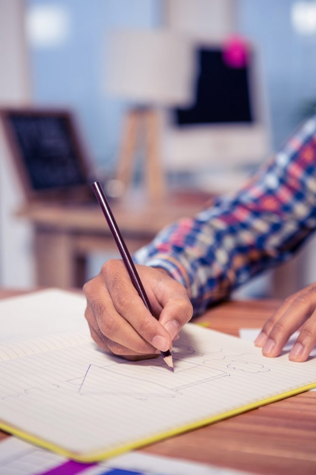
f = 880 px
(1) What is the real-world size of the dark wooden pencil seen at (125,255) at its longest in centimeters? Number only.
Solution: 16.5
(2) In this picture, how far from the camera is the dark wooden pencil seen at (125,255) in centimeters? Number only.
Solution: 71.6
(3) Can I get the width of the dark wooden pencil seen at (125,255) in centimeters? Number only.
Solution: 0.7
